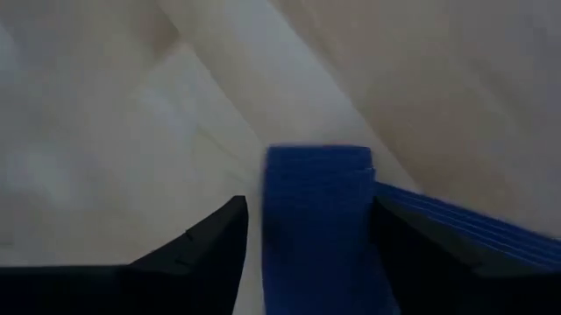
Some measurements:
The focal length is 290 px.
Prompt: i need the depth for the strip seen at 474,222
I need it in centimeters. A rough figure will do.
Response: About 11cm.

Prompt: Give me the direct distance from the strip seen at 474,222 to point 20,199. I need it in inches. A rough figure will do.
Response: About 10in.

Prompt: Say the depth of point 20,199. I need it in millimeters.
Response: About 182mm.

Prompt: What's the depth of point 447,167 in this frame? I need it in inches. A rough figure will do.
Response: About 5in.

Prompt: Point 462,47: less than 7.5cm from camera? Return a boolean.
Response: False

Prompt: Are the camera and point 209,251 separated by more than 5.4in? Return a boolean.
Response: False

